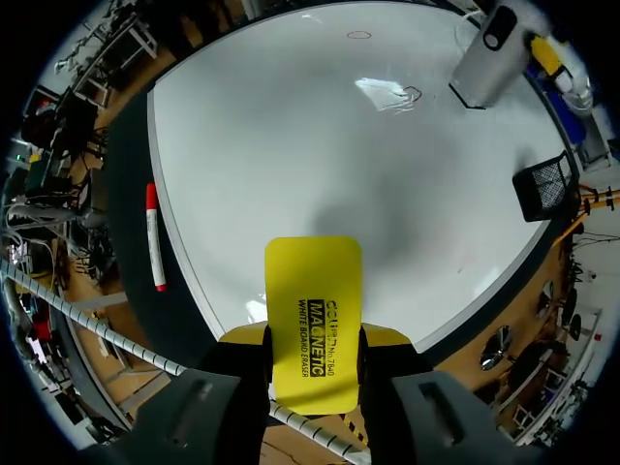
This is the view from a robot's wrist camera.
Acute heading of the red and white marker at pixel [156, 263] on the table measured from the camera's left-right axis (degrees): 79
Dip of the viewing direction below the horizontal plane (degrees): 85
